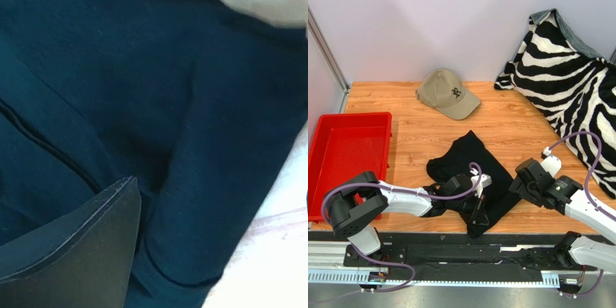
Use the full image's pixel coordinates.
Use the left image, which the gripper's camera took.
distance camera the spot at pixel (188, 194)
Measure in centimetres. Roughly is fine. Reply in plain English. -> Looking through the camera, the spot at pixel (188, 194) is about 21 cm away.
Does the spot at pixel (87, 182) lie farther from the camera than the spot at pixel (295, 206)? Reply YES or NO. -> YES
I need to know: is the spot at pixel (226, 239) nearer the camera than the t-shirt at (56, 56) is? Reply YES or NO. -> YES
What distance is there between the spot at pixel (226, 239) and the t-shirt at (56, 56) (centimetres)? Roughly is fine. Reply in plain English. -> The straight-line distance between the spot at pixel (226, 239) and the t-shirt at (56, 56) is 15 cm.
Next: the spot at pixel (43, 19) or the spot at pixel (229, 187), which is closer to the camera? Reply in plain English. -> Between the spot at pixel (229, 187) and the spot at pixel (43, 19), the nearer to the camera turns out to be the spot at pixel (229, 187).
